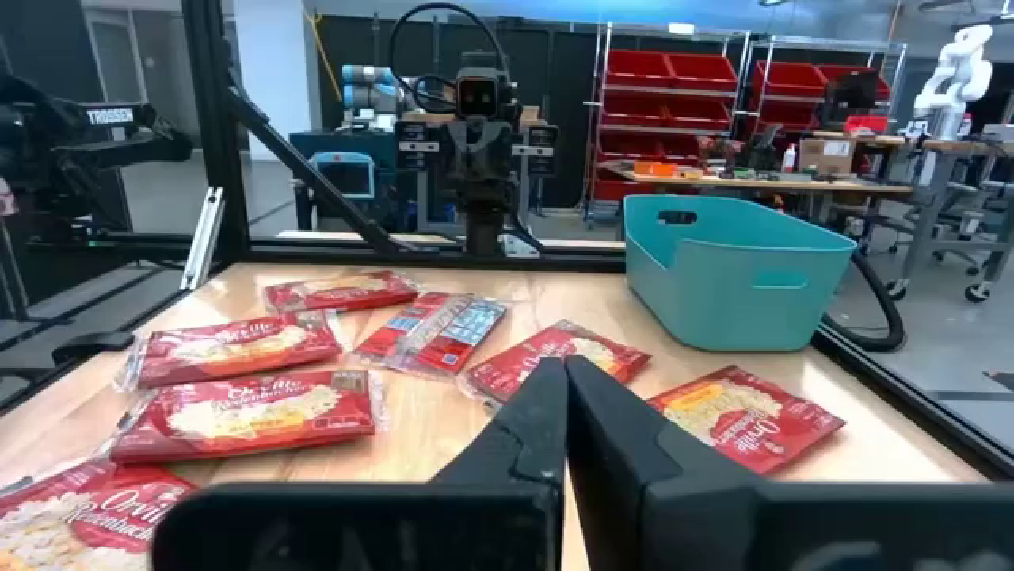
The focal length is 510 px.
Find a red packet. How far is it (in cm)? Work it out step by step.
Pixel: (368, 291)
Edges: (266, 303), (412, 284)
Apparent size = sqrt((412 - 266)**2 + (303 - 284)**2) = 147 px
True size ~ 16.9 cm
Depth = focal length * true size / apparent size = 510 * 16.9 / 147 = 58.6 cm
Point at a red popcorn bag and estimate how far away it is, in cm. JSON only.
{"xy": [233, 417], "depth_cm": 36.6}
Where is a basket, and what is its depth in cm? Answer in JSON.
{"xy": [734, 267], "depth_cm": 48.3}
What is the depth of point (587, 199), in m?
4.468
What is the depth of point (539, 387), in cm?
8.7
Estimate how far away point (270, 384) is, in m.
0.408
